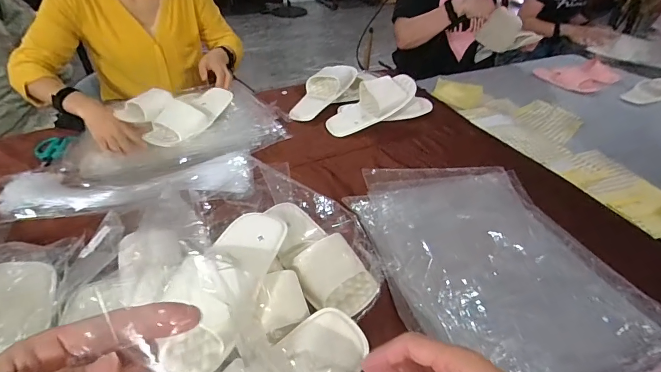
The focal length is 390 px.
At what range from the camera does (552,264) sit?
584 millimetres

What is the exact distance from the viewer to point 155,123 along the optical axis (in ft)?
2.834

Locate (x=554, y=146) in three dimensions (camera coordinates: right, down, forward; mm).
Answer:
(602, -107, 1036)

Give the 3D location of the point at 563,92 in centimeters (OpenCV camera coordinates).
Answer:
(90.5, -36.3, 149.7)

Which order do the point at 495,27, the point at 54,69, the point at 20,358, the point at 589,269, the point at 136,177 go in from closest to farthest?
the point at 20,358, the point at 589,269, the point at 136,177, the point at 54,69, the point at 495,27

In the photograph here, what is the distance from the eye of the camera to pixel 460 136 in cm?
92.6

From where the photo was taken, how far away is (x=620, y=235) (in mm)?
780

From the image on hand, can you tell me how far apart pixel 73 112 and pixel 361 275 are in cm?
75.0

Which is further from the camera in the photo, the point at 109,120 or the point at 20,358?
the point at 109,120

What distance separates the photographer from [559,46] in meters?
2.094

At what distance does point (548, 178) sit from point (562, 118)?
513 millimetres

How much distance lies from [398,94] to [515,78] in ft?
2.844

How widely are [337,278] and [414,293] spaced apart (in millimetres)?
106

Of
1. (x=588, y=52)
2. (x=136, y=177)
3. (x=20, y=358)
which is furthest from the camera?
(x=588, y=52)

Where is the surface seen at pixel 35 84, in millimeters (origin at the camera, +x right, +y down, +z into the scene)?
(-684, -235, 893)

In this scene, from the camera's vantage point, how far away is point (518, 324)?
49.7 centimetres

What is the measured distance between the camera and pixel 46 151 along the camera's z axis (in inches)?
32.64

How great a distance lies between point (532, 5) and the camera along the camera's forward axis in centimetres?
203.8

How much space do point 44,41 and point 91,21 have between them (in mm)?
144

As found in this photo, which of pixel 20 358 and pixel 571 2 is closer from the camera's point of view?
pixel 20 358

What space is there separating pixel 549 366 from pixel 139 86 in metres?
1.183

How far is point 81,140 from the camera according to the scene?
2.803 ft

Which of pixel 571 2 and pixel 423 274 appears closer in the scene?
pixel 423 274
